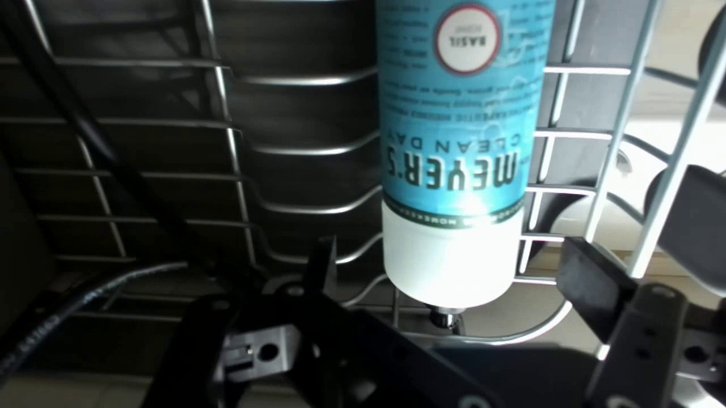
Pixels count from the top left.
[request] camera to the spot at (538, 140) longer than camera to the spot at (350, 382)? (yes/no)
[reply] Yes.
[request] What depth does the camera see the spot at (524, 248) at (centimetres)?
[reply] 24.2cm.
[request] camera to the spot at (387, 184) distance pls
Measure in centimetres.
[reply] 17.2cm.
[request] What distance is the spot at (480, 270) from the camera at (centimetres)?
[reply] 17.1cm.
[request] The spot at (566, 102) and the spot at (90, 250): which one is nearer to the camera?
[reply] The spot at (566, 102).
